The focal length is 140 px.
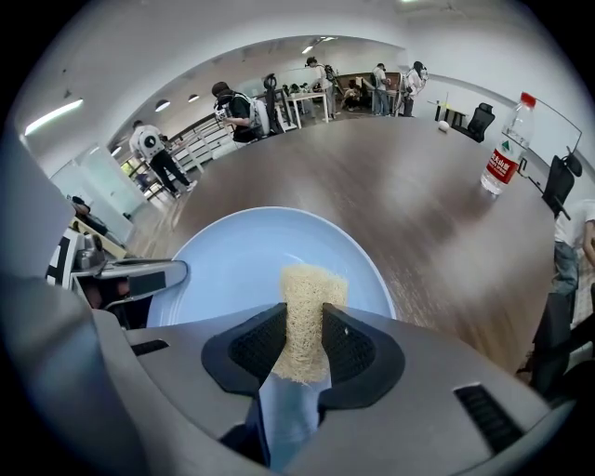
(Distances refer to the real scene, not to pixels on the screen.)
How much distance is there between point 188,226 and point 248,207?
14.4cm

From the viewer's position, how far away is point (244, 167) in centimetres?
33.4

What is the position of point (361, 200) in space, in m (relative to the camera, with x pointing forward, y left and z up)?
(0.199, -0.085, 0.055)

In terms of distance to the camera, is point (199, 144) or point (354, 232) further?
point (199, 144)

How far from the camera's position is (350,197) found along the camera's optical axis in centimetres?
20.6

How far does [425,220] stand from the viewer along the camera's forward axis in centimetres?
15.8

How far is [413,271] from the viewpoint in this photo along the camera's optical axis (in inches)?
5.02

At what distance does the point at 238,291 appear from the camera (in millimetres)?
150

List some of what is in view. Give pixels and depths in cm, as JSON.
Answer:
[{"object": "sponge", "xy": [311, 286], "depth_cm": 10.7}]

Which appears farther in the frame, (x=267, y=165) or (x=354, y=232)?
(x=267, y=165)

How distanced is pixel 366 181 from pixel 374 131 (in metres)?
0.309

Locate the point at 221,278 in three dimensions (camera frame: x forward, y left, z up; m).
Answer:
(0.159, 0.105, -0.053)

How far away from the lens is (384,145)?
0.971ft

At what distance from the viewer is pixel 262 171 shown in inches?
11.81

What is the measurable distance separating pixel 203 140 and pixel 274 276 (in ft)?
12.003

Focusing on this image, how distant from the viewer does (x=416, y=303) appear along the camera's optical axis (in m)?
0.109

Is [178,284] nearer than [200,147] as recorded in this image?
Yes

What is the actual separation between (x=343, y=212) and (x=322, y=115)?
4.692 m
